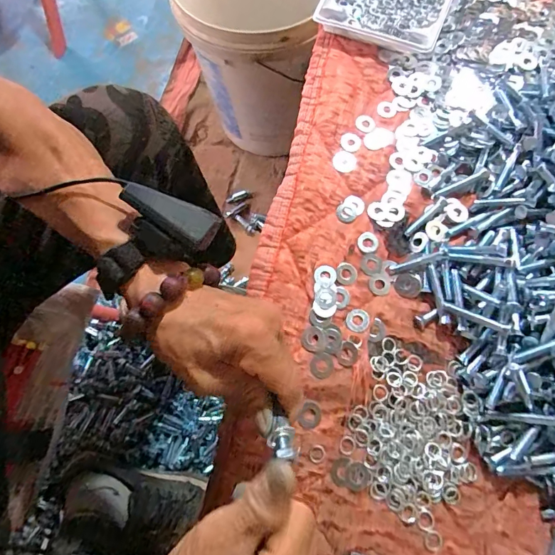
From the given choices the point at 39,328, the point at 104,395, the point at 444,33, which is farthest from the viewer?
the point at 104,395

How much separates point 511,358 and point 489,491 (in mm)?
109

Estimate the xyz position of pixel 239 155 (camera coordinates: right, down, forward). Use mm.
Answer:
(-88, -293, 972)

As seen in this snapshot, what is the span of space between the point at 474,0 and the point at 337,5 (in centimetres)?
17.8

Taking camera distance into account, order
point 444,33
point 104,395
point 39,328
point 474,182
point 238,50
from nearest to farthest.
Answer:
point 474,182 < point 444,33 < point 39,328 < point 238,50 < point 104,395

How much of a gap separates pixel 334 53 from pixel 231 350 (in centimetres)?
38.3

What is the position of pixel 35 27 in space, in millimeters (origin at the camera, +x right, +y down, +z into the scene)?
(-617, -643, 1041)

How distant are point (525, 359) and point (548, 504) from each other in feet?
0.377

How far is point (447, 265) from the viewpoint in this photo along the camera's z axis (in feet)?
1.284

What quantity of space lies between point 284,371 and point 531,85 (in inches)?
15.74

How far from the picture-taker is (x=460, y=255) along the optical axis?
0.393 m

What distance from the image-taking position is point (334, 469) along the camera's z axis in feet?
1.227

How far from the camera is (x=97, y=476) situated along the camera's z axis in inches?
25.92

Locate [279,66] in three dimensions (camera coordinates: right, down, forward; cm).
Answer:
(0.5, -35.9, 67.0)

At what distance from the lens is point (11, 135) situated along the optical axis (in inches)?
12.61

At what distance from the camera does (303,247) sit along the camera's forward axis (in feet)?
1.380

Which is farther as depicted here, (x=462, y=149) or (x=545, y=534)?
(x=462, y=149)

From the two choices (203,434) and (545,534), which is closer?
(545,534)

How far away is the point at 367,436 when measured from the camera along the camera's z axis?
0.376m

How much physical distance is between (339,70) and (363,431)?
1.284 feet

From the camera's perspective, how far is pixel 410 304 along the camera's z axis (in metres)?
0.397

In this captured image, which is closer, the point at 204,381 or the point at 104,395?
the point at 204,381

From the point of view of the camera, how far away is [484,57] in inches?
17.24
